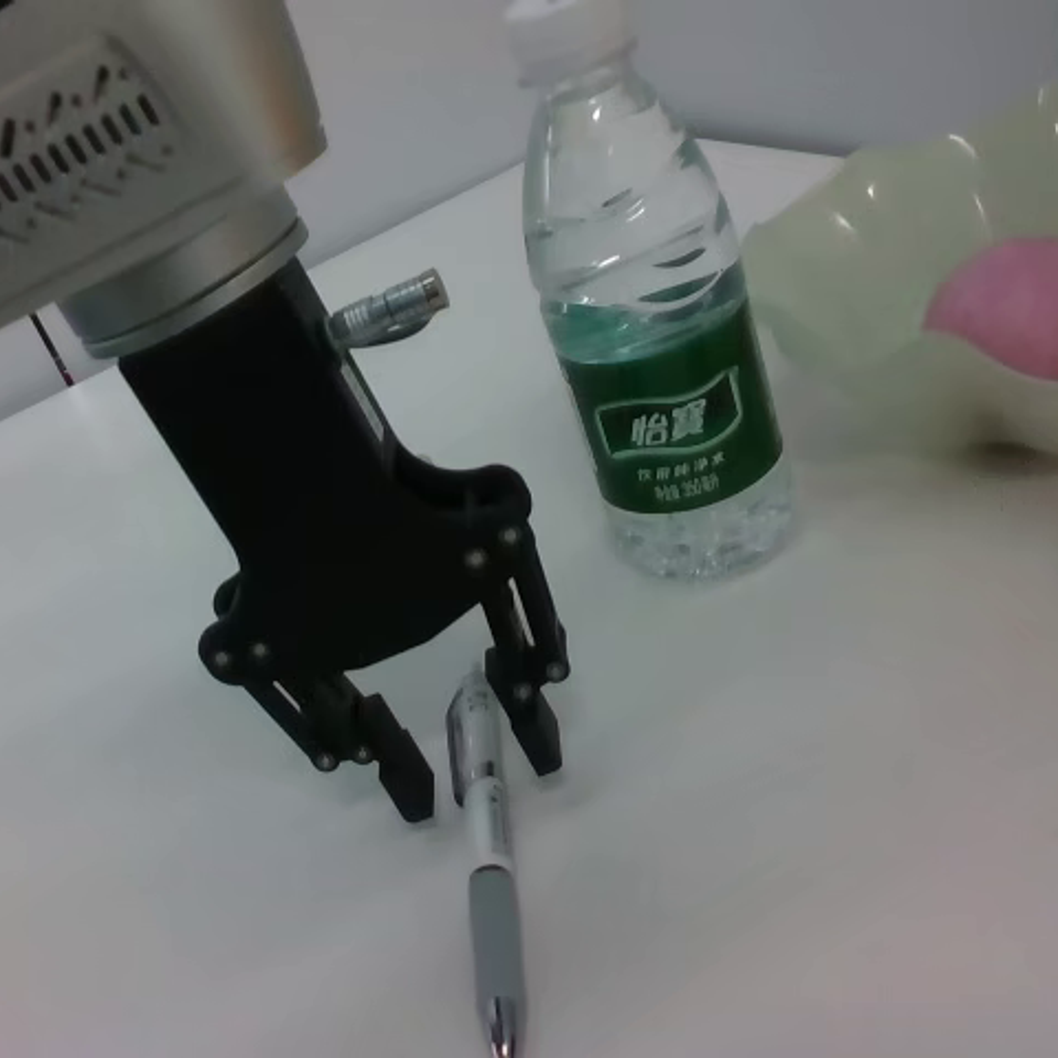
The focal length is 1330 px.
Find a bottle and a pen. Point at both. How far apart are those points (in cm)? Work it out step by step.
Bottle: pixel (631, 236), depth ≈ 36.6 cm
Pen: pixel (474, 715), depth ≈ 38.8 cm
Offset in the image plane ≈ 14.1 cm
Depth offset = 38.8 − 36.6 = 2.2 cm
Total distance = √(offset in the image plane² + depth offset²) = √(14.1² + 2.2²) = 14.3 cm
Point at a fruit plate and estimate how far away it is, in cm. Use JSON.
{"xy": [847, 270], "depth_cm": 50.8}
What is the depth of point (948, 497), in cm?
41.5
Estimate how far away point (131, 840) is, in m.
0.412
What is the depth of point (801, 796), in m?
0.332
